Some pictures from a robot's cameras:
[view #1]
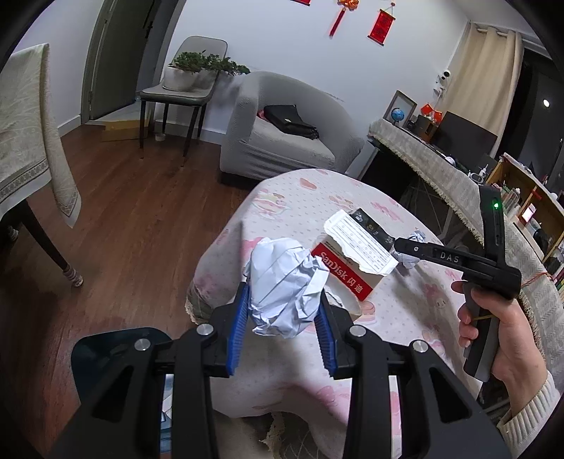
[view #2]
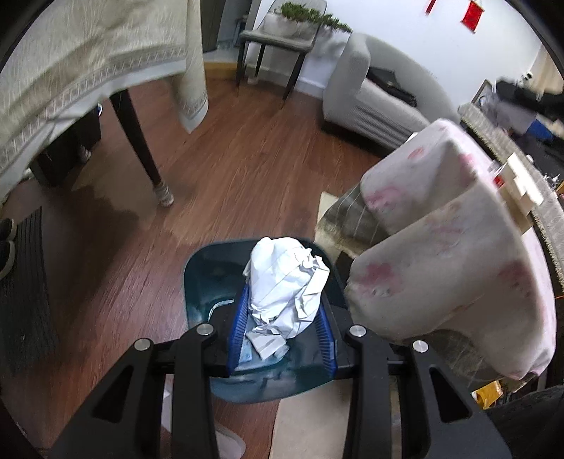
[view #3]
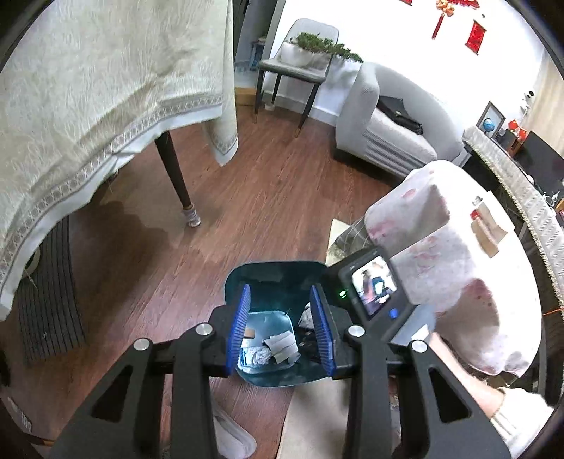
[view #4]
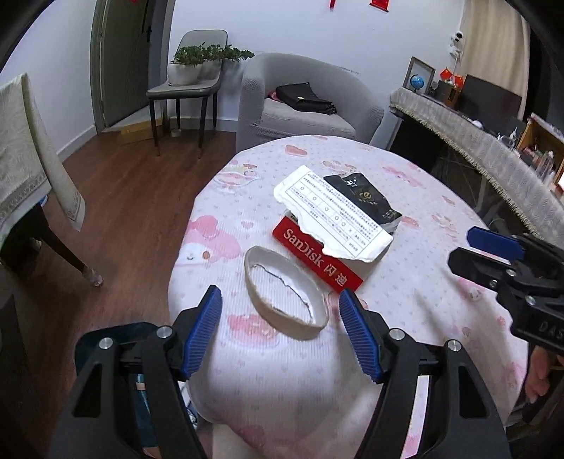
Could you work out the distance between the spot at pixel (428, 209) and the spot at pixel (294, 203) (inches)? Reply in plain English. Roughly 9.2 in.
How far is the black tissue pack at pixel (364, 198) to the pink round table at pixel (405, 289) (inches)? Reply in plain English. About 3.7 in, straight-line.
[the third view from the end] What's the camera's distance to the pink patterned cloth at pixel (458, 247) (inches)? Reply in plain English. Around 6.5 in.
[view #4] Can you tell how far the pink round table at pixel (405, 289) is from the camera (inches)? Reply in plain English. It's roughly 6.0 in from the lens.
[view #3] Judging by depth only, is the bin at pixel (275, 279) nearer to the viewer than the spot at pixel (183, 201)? Yes
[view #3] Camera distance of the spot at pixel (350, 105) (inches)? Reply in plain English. Maybe 38.4 in.
